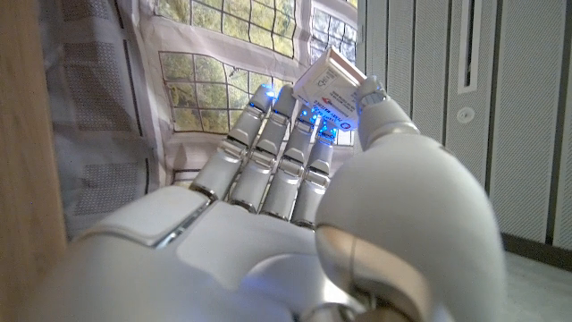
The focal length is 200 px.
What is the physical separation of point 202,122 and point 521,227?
135.5 cm

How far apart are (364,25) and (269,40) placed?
137.5 centimetres

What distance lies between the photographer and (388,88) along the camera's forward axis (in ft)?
4.633

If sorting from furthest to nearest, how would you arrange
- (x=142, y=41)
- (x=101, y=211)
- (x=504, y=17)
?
(x=504, y=17)
(x=101, y=211)
(x=142, y=41)

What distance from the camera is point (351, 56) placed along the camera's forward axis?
0.729 meters

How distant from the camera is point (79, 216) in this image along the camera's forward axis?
0.452m

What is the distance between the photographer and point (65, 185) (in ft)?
1.447

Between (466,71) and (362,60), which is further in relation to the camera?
(362,60)

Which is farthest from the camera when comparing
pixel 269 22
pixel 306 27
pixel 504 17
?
pixel 504 17

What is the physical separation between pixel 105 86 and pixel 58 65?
9.2 centimetres

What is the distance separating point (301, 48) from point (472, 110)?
0.961 m

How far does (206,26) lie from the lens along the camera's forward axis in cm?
46.5

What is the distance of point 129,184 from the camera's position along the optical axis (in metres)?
0.488

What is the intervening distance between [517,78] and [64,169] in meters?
1.580

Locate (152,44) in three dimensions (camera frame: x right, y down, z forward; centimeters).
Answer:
(-29.7, -24.7, 42.9)

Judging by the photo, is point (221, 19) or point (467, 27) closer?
point (221, 19)

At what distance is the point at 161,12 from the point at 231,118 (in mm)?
243

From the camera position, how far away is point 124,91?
0.436m

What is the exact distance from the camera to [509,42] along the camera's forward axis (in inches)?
34.22

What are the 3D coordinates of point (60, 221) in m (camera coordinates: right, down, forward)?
(-0.489, 0.105, 0.423)

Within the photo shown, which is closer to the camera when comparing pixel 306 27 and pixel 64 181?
pixel 64 181

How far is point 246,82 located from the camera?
526 mm

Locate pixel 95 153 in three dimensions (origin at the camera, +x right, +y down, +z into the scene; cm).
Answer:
(-44.8, -3.1, 45.7)
